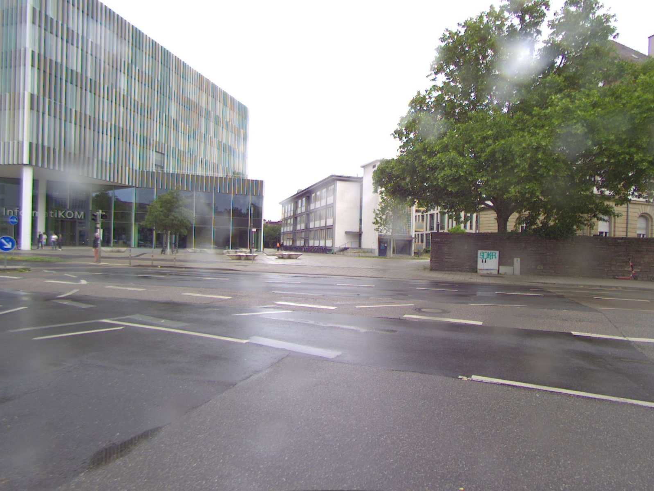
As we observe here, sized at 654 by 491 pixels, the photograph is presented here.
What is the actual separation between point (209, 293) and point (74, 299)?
270 cm

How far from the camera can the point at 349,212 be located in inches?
2414

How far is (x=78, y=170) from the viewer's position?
4644cm

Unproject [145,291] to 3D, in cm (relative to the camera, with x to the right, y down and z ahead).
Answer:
(-426, 104, 955)

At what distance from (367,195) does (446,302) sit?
49.4 m

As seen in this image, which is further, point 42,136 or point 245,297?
point 42,136

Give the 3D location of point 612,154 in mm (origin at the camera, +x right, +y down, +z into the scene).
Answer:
(14136, -4303, 19584)

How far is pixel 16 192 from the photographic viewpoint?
49981mm

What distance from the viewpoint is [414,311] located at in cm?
802

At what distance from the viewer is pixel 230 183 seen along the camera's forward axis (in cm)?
5744

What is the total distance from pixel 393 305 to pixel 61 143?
47.9m

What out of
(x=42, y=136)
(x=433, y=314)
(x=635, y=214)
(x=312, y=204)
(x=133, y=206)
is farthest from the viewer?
(x=312, y=204)

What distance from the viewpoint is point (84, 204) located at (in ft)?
203

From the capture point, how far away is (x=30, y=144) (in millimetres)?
40655

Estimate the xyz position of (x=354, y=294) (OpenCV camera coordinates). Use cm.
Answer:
(70, 117, 1008)

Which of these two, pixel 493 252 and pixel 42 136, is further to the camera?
pixel 42 136

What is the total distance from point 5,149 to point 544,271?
4901 centimetres

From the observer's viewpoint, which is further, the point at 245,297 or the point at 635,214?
the point at 635,214

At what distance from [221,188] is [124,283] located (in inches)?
1882

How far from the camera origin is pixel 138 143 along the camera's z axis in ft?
179

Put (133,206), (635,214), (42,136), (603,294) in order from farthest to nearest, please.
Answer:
(133,206) → (42,136) → (635,214) → (603,294)

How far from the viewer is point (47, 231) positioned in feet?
171

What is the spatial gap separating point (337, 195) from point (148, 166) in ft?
86.4
